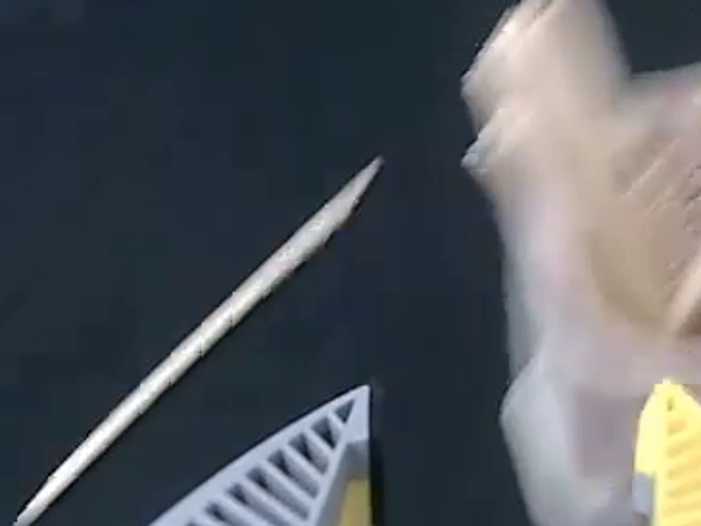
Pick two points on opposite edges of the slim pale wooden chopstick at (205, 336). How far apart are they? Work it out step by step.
Real size ≈ 18.7 cm
Edge pixels: (13, 522), (377, 172)
Apparent size = sqrt((377 - 13)^2 + (522 - 172)^2) = 505 px
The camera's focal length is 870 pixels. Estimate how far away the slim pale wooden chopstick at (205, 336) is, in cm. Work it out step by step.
Depth = focal length * real size / apparent size = 870 * 18.7 / 505 = 32.2 cm
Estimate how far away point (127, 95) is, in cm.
38.8
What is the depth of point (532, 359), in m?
0.321
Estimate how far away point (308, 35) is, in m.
0.394
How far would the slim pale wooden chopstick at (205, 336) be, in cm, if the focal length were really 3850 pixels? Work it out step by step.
Depth = focal length * real size / apparent size = 3850 * 18.7 / 505 = 142.6 cm
